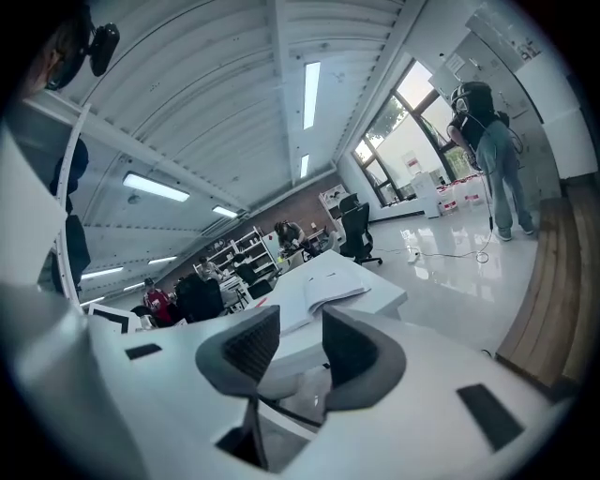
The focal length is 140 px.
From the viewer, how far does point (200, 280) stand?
1110 mm

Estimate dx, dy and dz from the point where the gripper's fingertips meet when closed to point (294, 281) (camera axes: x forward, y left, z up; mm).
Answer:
(614, 17, -176)

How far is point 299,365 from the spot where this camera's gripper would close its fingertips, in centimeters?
24.6

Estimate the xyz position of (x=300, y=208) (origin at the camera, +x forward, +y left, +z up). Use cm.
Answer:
(455.1, -3.3, 95.8)

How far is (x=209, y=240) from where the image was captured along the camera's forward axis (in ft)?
14.172

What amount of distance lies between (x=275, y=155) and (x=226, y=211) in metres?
1.884

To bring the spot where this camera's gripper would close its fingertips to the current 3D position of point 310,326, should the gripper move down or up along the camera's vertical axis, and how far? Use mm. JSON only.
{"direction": "down", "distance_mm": 154}

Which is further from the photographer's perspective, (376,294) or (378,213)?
(378,213)

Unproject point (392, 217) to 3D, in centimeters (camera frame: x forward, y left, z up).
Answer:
(354.3, -260.6, 56.1)

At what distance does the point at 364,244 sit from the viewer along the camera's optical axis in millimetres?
1737

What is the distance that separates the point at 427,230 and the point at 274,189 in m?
4.212

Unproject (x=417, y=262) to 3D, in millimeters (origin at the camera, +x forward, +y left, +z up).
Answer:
(1357, -1376, -281)

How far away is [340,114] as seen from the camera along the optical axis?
97.84 inches

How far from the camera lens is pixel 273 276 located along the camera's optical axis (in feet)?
2.973

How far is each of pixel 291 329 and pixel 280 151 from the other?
3424mm

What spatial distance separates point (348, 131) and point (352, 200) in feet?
9.706

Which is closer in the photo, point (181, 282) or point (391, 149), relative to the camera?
point (181, 282)

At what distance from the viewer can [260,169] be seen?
318.0 cm

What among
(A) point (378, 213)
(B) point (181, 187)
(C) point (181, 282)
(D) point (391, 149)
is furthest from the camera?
(A) point (378, 213)

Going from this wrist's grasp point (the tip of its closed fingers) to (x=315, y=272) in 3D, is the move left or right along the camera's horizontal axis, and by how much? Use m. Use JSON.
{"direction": "right", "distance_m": 0.086}

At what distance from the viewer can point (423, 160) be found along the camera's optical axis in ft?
7.047

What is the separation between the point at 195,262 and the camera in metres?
4.265

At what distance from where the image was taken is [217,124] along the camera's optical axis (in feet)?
4.811

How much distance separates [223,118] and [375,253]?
3.125 meters

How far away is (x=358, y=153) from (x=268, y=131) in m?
3.099

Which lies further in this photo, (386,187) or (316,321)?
(386,187)

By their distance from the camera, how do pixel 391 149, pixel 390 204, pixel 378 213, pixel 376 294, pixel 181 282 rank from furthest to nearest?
pixel 378 213
pixel 390 204
pixel 391 149
pixel 181 282
pixel 376 294
